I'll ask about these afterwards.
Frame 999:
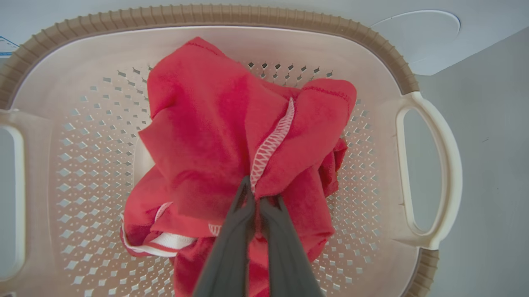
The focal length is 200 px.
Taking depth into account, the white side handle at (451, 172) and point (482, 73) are 343 mm apart.
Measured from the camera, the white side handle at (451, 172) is 115 mm away.
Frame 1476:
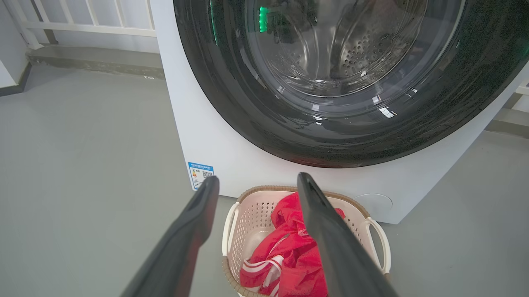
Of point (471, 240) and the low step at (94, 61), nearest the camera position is point (471, 240).
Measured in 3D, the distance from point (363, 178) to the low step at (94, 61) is 1357 mm.
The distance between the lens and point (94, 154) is 642 mm.
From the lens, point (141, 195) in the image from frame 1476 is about 544 mm away.
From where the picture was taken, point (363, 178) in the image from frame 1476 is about 441 mm away.
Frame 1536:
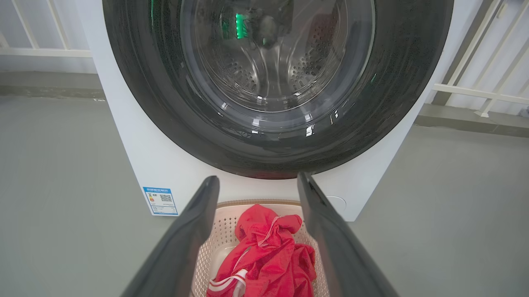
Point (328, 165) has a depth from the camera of 398 mm.
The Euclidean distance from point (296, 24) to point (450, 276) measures 674 mm.
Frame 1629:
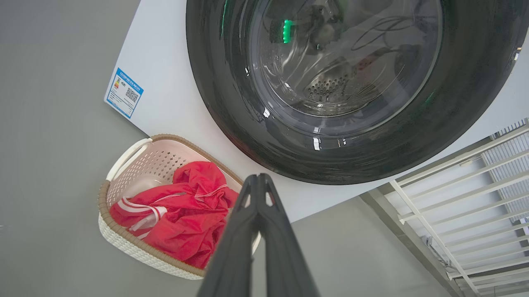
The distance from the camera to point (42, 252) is 280 mm.
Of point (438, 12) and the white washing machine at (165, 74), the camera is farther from the white washing machine at (165, 74).
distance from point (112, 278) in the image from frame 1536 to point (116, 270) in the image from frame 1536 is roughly 16 mm
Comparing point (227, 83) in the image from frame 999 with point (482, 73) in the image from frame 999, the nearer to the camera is point (227, 83) in the image from frame 999.
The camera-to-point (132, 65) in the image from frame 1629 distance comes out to 392 mm.
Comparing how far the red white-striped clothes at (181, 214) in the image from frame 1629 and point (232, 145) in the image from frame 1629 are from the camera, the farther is point (232, 145) in the image from frame 1629.
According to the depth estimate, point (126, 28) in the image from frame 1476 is 998 mm from the camera.
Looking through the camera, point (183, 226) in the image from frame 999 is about 128 mm away.
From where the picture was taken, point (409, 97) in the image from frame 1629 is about 318 mm away.
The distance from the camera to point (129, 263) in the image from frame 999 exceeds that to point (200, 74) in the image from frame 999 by 71 mm.
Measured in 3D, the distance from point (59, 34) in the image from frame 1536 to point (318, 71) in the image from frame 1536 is 1221 mm.
